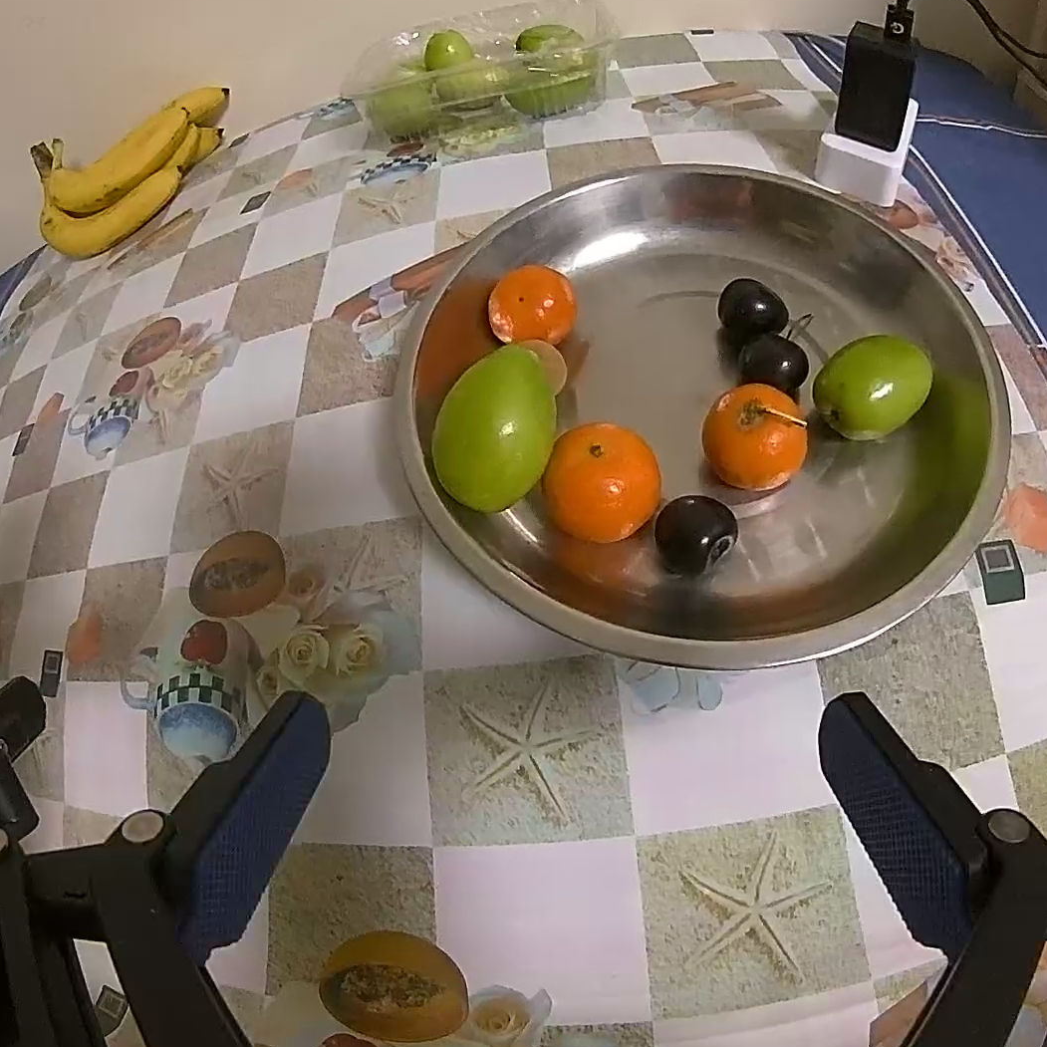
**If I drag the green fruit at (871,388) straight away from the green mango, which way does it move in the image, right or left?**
Right.

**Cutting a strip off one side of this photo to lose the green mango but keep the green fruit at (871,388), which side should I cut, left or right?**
Left.

